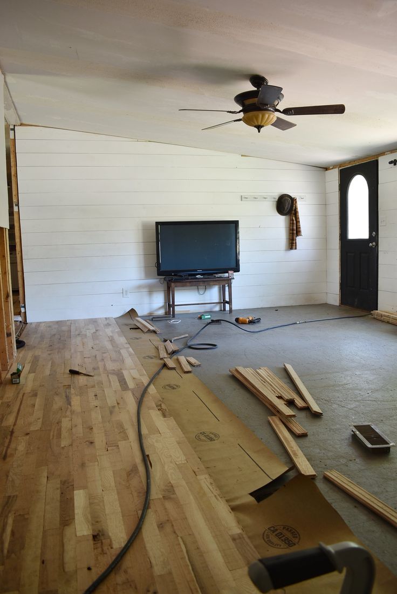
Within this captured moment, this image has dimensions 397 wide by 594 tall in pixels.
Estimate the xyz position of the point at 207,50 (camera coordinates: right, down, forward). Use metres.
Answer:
(0.08, -2.03, 3.60)

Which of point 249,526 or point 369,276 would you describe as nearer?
point 249,526

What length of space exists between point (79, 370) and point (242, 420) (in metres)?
1.88

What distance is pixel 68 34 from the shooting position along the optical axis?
366 centimetres

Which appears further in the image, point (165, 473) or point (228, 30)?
point (228, 30)

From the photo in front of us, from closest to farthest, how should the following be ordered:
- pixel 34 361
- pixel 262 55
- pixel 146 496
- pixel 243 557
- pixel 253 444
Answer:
pixel 243 557
pixel 146 496
pixel 253 444
pixel 262 55
pixel 34 361

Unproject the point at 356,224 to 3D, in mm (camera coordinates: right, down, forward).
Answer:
(2721, -1256, 7543)

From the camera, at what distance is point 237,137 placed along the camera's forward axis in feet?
21.7

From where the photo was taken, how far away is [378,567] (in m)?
1.66

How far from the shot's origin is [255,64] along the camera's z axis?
378cm

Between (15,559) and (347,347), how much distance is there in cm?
418

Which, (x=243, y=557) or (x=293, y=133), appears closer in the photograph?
(x=243, y=557)

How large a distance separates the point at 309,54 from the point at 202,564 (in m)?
3.54

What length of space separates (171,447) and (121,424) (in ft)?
1.64

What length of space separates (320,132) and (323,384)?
373 cm

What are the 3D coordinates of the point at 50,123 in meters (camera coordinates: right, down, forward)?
(-2.29, -2.69, 6.77)

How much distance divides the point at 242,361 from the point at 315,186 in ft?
15.9

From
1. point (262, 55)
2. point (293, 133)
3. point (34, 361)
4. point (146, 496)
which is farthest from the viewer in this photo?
point (293, 133)

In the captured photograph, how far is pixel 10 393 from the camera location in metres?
3.68

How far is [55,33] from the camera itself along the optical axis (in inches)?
144

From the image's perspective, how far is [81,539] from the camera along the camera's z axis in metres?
1.81

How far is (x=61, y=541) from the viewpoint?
180 centimetres

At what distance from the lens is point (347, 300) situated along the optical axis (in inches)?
312
